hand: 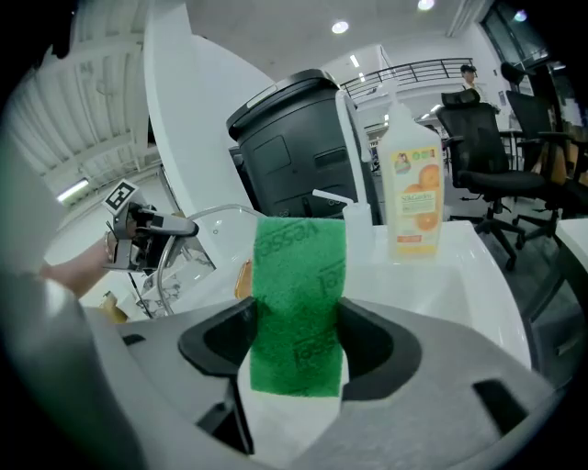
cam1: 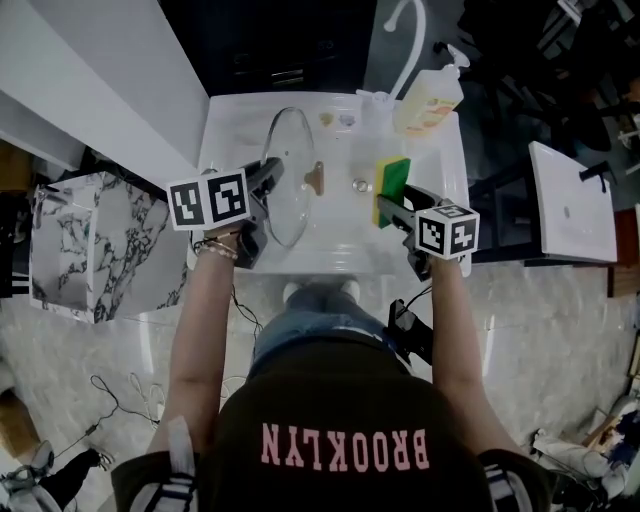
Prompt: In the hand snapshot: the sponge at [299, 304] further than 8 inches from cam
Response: No

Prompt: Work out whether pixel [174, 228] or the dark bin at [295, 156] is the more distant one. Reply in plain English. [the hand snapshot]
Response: I'd go with the dark bin at [295, 156].

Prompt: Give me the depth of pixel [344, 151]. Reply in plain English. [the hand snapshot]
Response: Roughly 17.3 inches from the viewpoint.

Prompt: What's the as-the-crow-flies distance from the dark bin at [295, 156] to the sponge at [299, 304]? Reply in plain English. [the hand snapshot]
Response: roughly 20.6 inches

